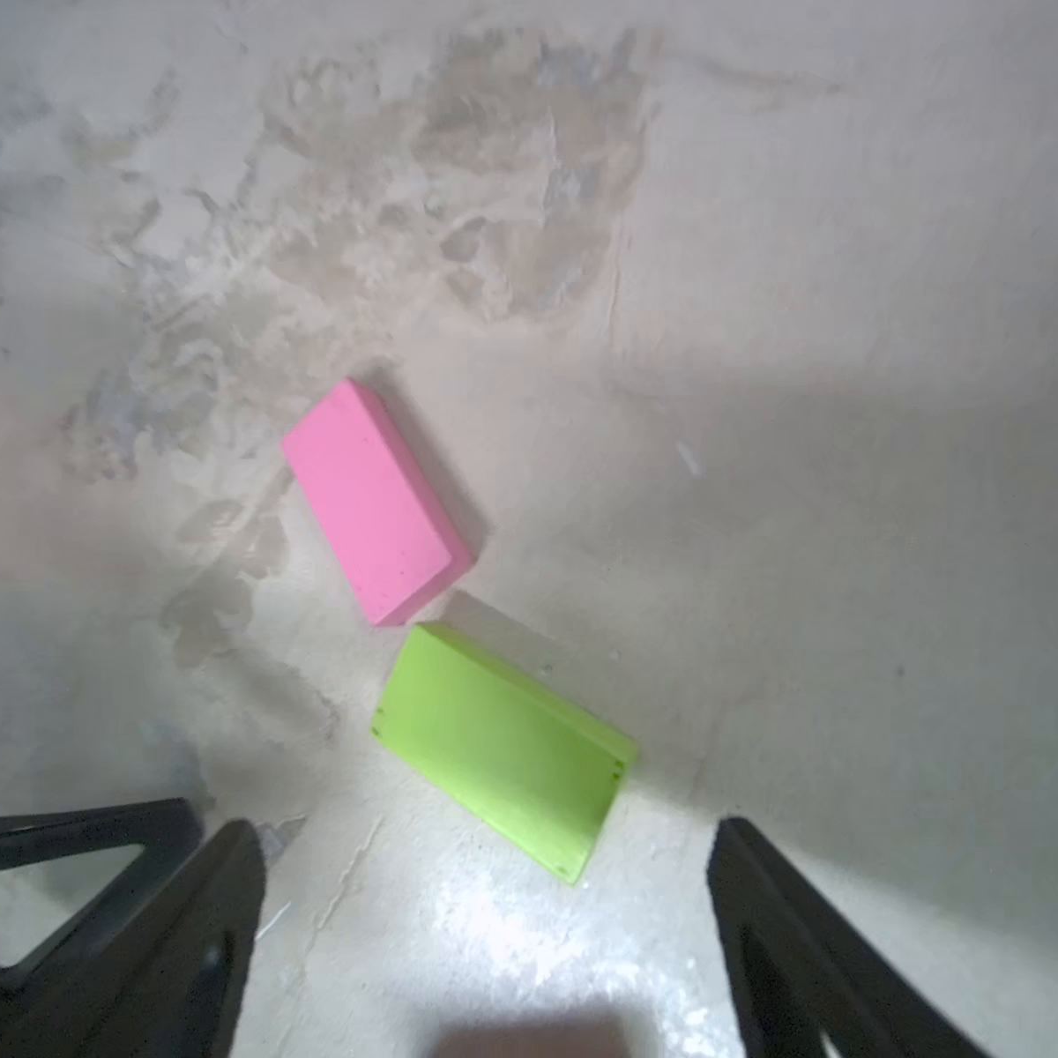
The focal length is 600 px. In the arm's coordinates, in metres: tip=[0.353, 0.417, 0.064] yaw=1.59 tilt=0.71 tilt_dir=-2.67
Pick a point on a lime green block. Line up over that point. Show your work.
Lime green block: at (506, 746)
Spot straight below the gripper: (553, 797)
Error right in the picture ≈ -0.011 m
Error up in the picture ≈ 0.009 m
Picture right, in the arm's axes = (cos(yaw), sin(yaw)) = (cos(1.59), sin(1.59)) = (-0.019, 1.000)
Picture up, in the arm's axes = (-sin(yaw), cos(yaw)) = (-1.000, -0.019)
Move = error right · picture right + error up · picture up = -0.011 · (-0.019, 1.000) + 0.009 · (-1.000, -0.019) = (-0.009, -0.011) m
New position = tip + move = (0.353, 0.417) + (-0.009, -0.011) = (0.344, 0.406) m
Distance to move = √((-0.009)² + (-0.011)²) = 0.014 m
Lined up before the move (within 0.02 m)? 0.014 < 0.02, so yes
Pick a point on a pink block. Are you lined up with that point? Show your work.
Pink block: at (378, 500)
Spot straight below the gripper: (553, 797)
Error right in the picture ≈ -0.047 m
Error up in the picture ≈ 0.066 m
Picture right, in the arm's axes = (cos(yaw), sin(yaw)) = (cos(1.59), sin(1.59)) = (-0.019, 1.000)
Picture up, in the arm's axes = (-sin(yaw), cos(yaw)) = (-1.000, -0.019)
Move = error right · picture right + error up · picture up = -0.047 · (-0.019, 1.000) + 0.066 · (-1.000, -0.019) = (-0.065, -0.048) m
New position = tip + move = (0.353, 0.417) + (-0.065, -0.048) = (0.288, 0.369) m
Distance to move = √((-0.065)² + (-0.048)²) = 0.081 m
Lined up (within 0.02 m)? 0.081 ≥ 0.02, so no
